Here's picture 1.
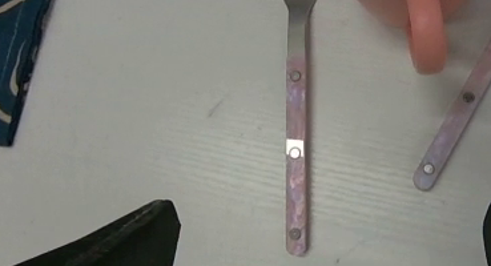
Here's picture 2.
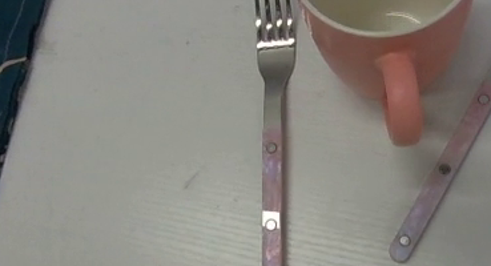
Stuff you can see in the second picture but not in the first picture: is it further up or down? Up.
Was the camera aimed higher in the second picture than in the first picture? Yes.
